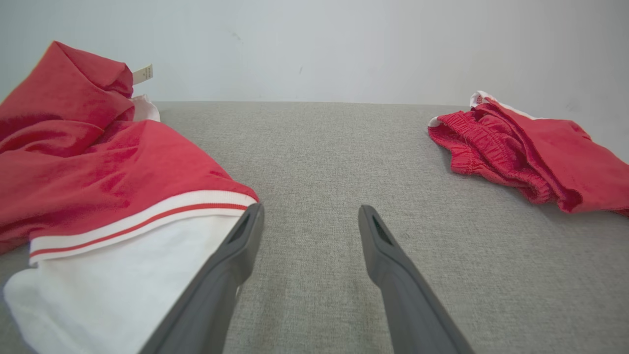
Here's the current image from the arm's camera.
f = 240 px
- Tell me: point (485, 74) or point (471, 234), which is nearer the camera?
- point (471, 234)
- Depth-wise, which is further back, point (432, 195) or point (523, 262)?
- point (432, 195)
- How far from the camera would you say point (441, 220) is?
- 186 mm
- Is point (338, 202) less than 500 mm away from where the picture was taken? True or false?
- true
